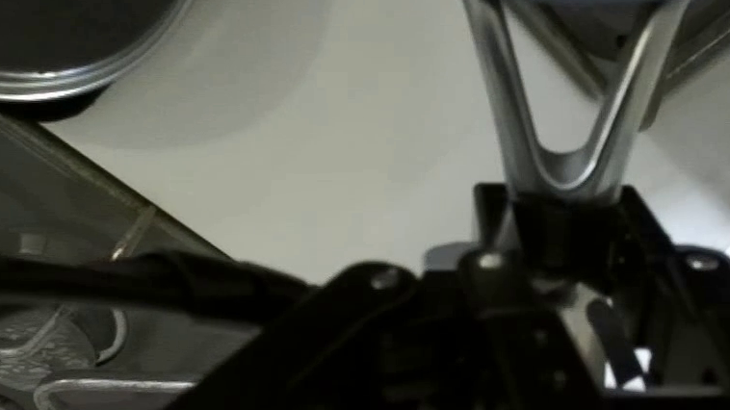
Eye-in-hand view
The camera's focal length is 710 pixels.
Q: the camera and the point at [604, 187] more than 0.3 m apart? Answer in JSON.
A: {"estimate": false}
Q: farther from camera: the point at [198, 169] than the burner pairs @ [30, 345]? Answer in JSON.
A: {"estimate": false}
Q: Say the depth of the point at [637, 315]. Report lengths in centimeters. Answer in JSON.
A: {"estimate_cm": 14.3}
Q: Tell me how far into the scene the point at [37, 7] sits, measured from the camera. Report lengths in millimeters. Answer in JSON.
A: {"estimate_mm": 266}
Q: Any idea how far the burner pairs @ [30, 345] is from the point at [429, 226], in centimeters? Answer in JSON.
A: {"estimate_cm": 21.3}
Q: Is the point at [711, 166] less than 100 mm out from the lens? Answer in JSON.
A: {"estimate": false}
